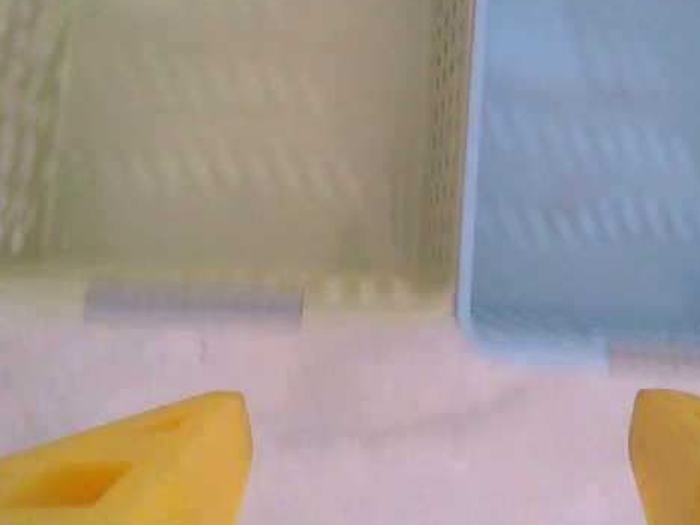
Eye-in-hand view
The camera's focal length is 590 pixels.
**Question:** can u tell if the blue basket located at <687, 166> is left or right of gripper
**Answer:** Right, judging by the image.

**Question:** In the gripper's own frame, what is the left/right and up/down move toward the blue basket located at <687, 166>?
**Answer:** Shift 14.9cm to the right and 6.2cm down.

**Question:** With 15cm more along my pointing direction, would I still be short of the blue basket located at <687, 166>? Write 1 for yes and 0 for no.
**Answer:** 1

